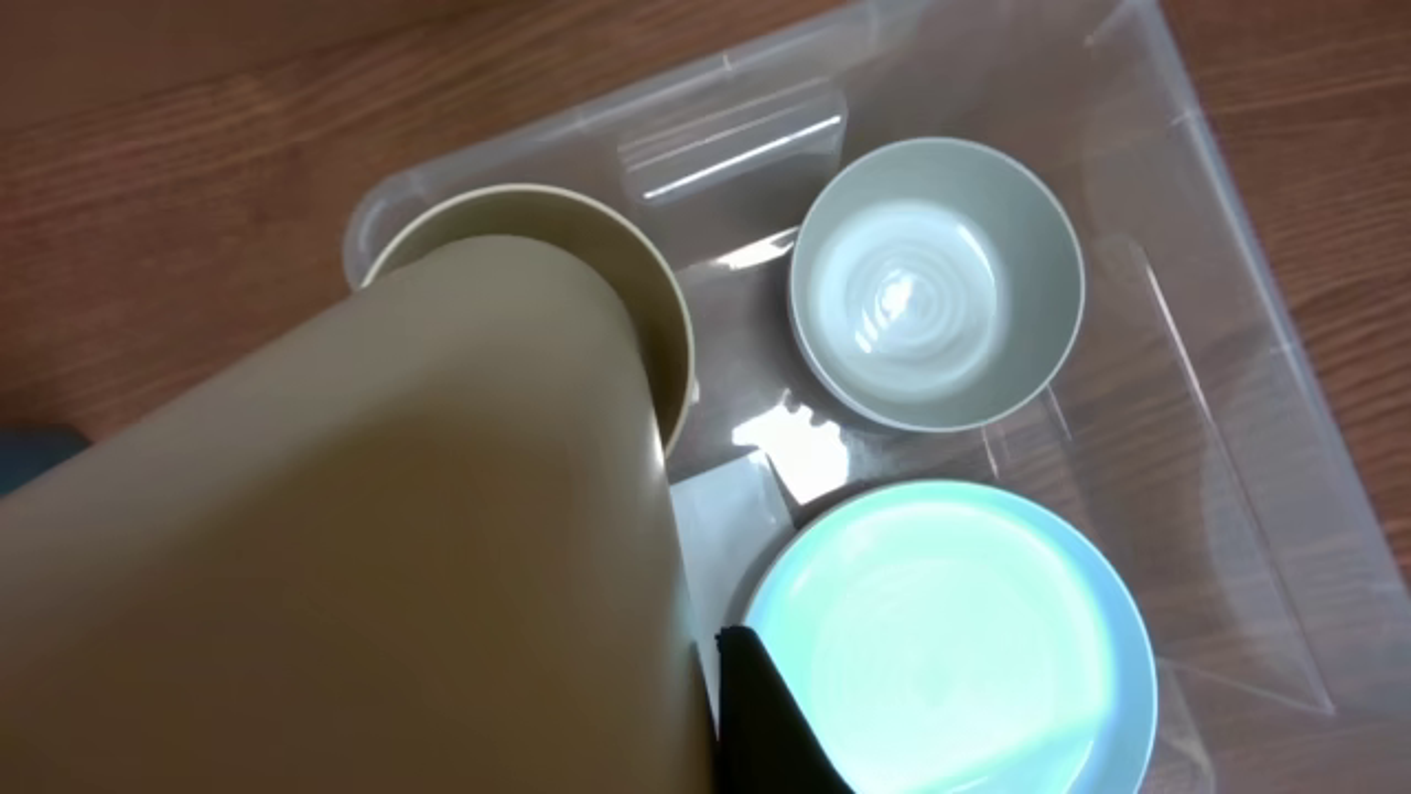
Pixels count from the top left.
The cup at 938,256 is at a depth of 33.4 cm.
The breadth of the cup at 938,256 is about 12.1 cm.
